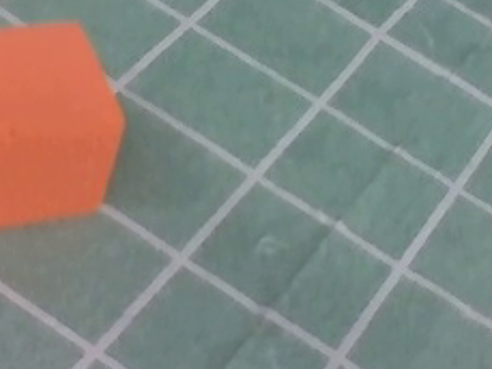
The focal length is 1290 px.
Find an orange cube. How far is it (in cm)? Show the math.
Location: (24, 108)
Opposite edges: (13, 28), (41, 219)
Apparent size = √((41 − 13)² + (219 − 28)²) = 193 px
Physical size ≈ 5.0 cm
Distance = focal length × physical size ÷ apparent size = 1290 × 5.0 ÷ 193 = 33.4 cm
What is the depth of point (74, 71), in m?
0.331
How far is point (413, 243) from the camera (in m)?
0.374
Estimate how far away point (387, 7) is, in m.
0.439
